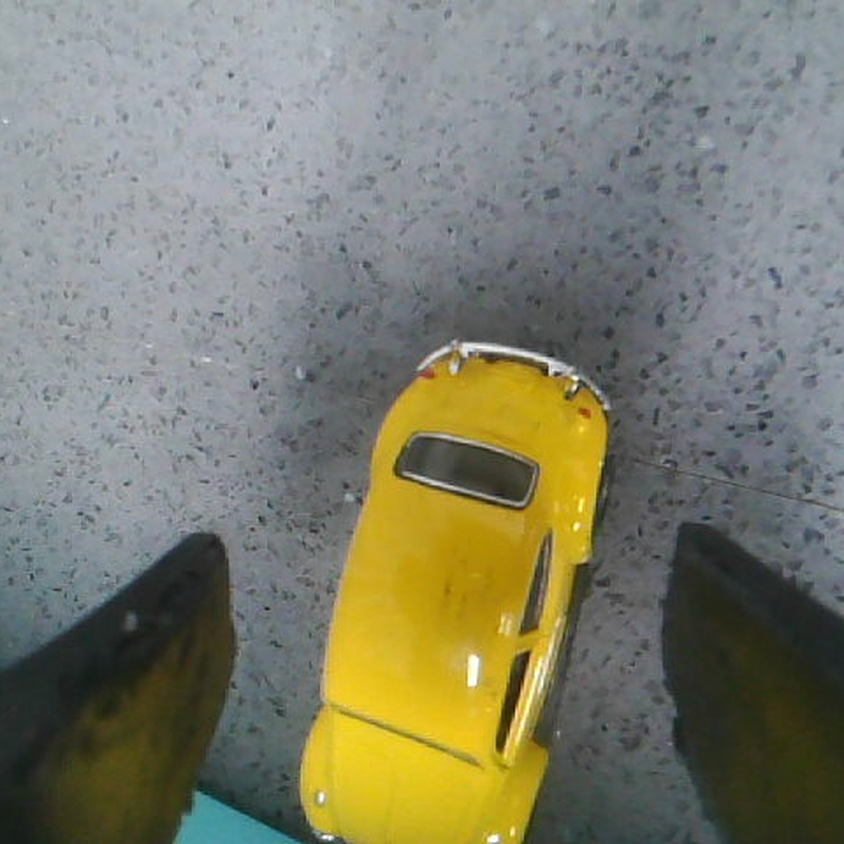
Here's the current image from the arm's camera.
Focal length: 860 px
Q: Along the approach direction, how far is the yellow beetle at <465, 581> past the fingertips?
(A) 3.4cm (B) 1.9cm
A: A
Q: How far do I shift left or right to line up with the yellow beetle at <465, 581>?
A: right 0.5cm
